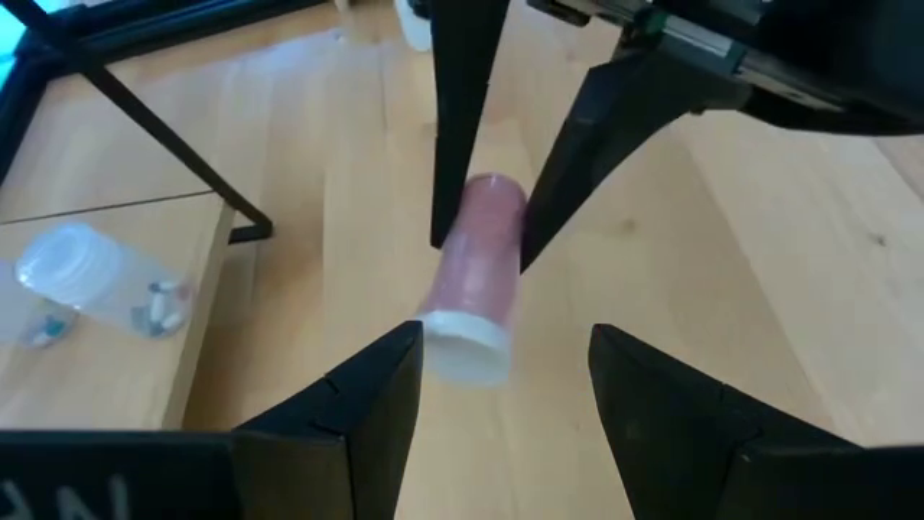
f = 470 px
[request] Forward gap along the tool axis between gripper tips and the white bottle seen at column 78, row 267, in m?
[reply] 0.077 metres
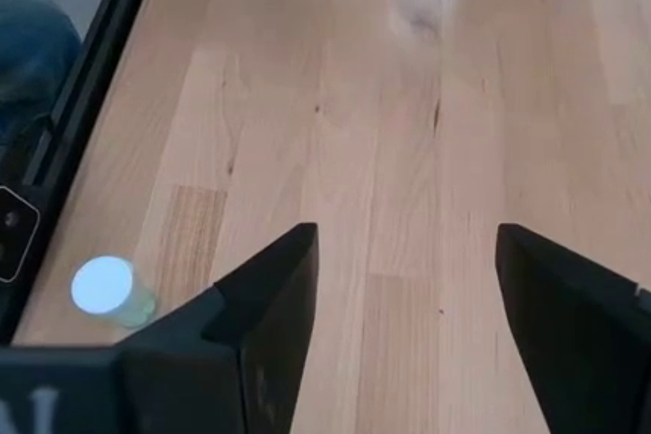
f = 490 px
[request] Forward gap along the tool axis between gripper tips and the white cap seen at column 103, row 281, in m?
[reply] 0.100 metres
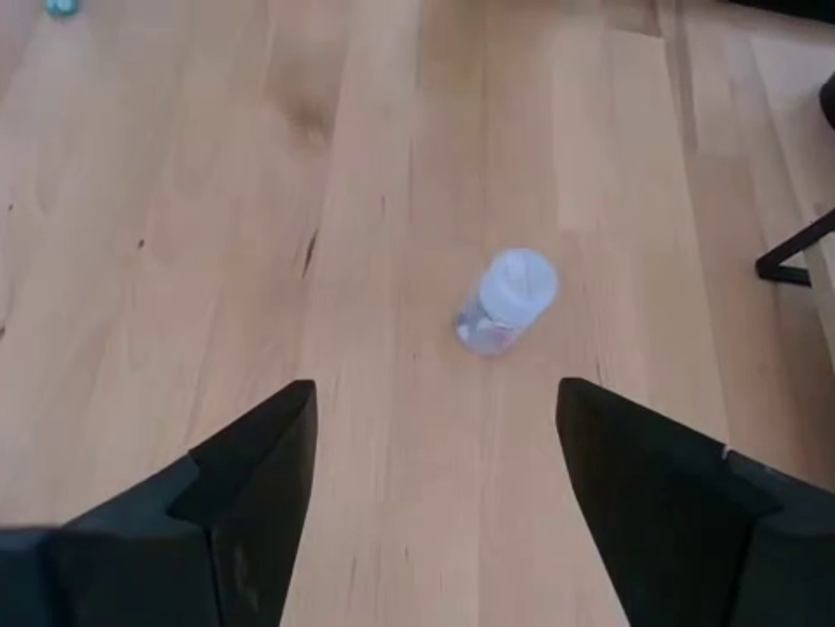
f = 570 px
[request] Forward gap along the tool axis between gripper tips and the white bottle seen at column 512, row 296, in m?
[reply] 0.142 metres
